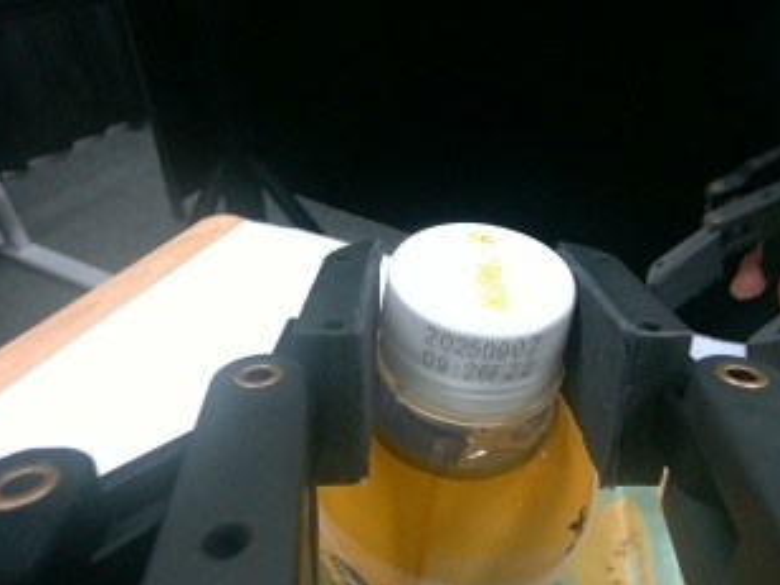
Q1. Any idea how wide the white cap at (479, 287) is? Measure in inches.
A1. Around 1.2 in, I'd say.

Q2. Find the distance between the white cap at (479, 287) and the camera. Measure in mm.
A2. Approximately 91 mm.

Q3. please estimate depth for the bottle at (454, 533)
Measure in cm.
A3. I'd say 9.2 cm.

